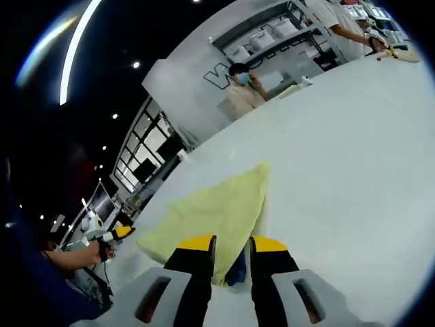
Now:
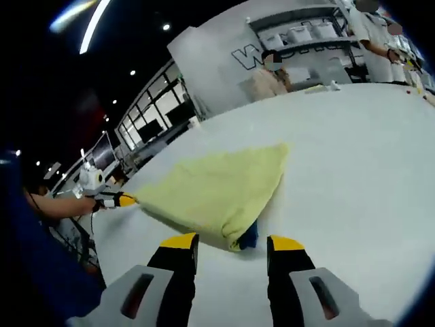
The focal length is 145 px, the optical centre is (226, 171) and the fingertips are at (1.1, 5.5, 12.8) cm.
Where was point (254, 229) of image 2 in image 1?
[242, 262]
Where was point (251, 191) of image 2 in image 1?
[235, 224]
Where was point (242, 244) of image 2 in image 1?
[230, 281]
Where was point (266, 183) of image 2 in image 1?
[248, 213]
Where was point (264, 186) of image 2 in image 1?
[247, 217]
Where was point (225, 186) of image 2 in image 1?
[214, 223]
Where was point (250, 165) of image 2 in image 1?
[233, 195]
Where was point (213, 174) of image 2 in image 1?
[202, 211]
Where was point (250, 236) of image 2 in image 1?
[238, 269]
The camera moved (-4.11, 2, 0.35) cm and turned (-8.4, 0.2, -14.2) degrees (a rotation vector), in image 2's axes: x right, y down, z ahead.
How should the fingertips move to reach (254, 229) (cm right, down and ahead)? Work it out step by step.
In image 1: (242, 262)
Lens distortion: too large to triangulate
Estimated depth ≈ 14.8 cm
Right of the camera ≈ 3.1 cm
Down from the camera ≈ 6.4 cm
From the fingertips = (right, down, depth) - fingertips = (3.1, 6.4, 14.8) - (1.1, 5.5, 12.8) = (2.0, 0.9, 2.0) cm
If I closed now, would that point be between the fingertips? no
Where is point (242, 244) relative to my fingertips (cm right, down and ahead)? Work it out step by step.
In image 1: (230, 281)
Lens distortion: too large to triangulate
Estimated depth ≈ 13.4 cm
Right of the camera ≈ 1.7 cm
Down from the camera ≈ 7.5 cm
From the fingertips = (right, down, depth) - fingertips = (1.7, 7.5, 13.4) - (1.1, 5.5, 12.8) = (0.6, 2.0, 0.6) cm
If I closed now, would that point be between the fingertips? no
